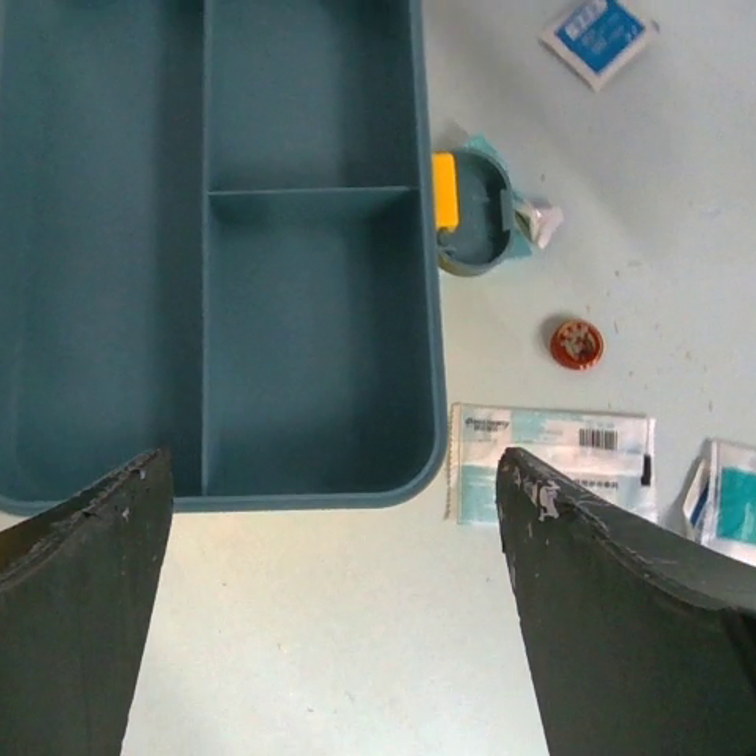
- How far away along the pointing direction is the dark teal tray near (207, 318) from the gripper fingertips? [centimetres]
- 7.7 cm.
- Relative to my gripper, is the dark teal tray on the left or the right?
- Left.
